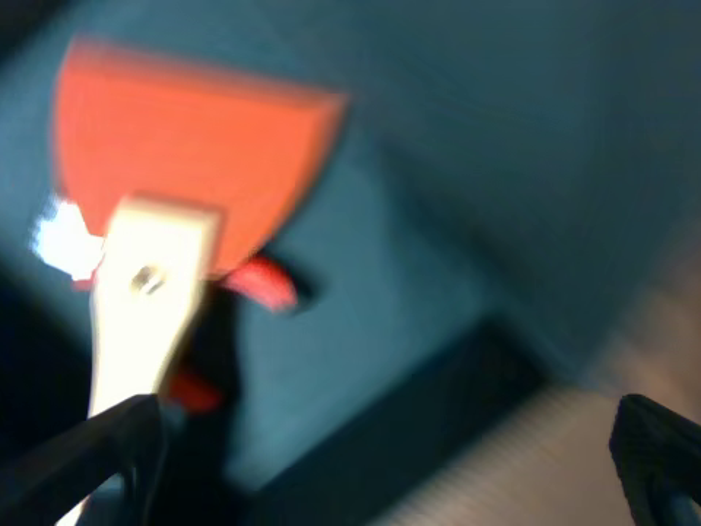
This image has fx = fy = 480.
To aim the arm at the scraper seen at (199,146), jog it 6.8 centimeters to the left and 3.7 centimeters up.
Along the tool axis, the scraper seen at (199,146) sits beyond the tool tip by 10.2 centimeters.
